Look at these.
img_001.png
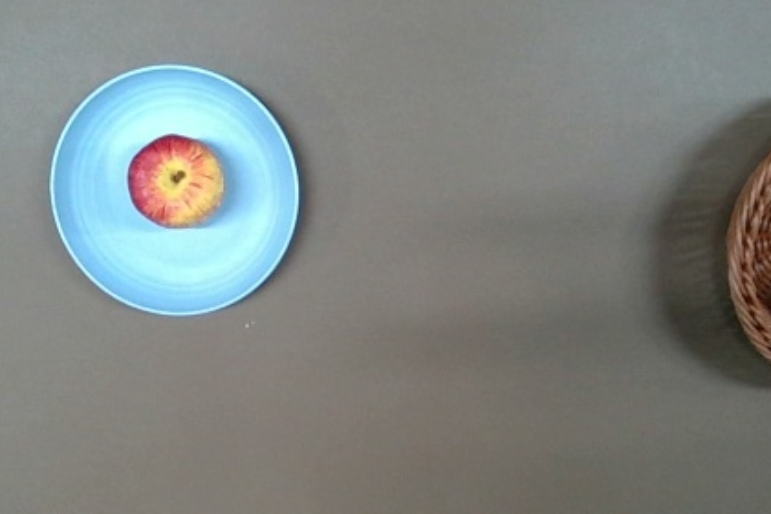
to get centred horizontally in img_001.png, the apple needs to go right.
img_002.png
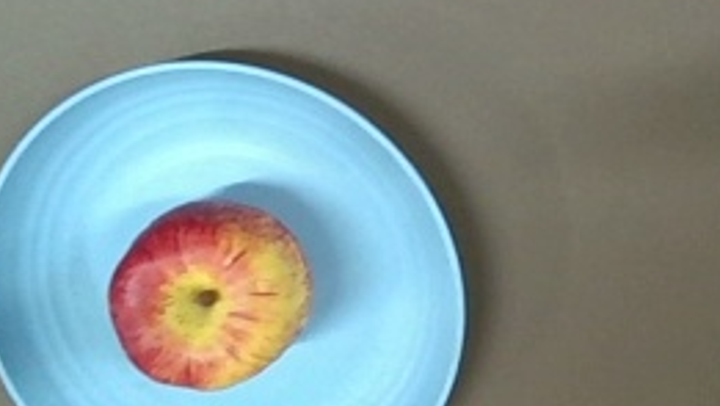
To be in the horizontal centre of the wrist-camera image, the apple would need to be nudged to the right.
